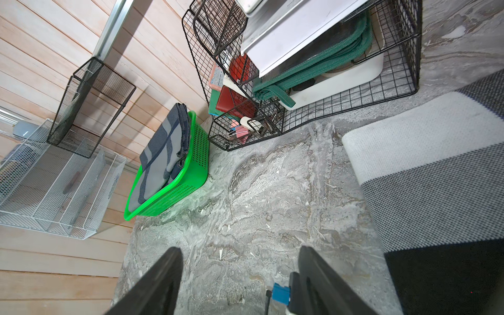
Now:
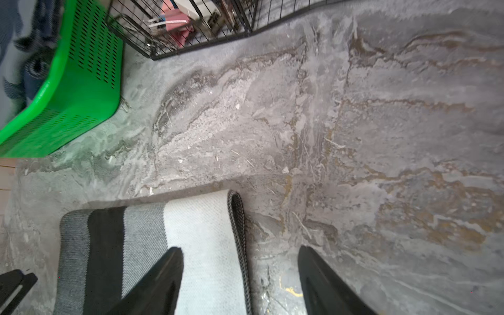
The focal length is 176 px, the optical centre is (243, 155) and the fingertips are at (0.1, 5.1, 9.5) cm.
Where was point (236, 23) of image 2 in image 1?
[273, 129]
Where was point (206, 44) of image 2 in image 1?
[258, 140]
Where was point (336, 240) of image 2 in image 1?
[338, 238]
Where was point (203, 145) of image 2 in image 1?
[259, 195]
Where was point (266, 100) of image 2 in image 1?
[293, 167]
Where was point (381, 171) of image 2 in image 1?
[355, 197]
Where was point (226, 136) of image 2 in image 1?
[272, 189]
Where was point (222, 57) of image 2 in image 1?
[267, 146]
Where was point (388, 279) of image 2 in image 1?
[367, 254]
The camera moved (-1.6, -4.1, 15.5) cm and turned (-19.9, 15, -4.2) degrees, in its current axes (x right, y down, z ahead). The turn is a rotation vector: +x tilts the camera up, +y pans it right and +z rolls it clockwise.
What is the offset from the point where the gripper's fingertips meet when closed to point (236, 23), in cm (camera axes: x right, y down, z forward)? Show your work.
Same point in image 1: (273, 129)
Lens distortion: small, but non-square pixels can throw off triangulation
Depth ≈ 21.4 cm
Right of the camera ≈ -0.8 cm
Down from the camera ≈ -15.0 cm
Offset = (right, down, depth) − fingertips = (-0.8, -15.0, 21.4) − (0.1, 5.1, 9.5) = (-0.9, -20.1, 11.9) cm
Is that point where the fingertips would close? no
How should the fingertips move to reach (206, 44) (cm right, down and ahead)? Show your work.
Same point in image 1: (258, 140)
Lens distortion: small, but non-square pixels can throw off triangulation
Depth ≈ 23.9 cm
Right of the camera ≈ -4.9 cm
Down from the camera ≈ -14.1 cm
Offset = (right, down, depth) − fingertips = (-4.9, -14.1, 23.9) − (0.1, 5.1, 9.5) = (-5.0, -19.2, 14.4) cm
Is that point where the fingertips would close? no
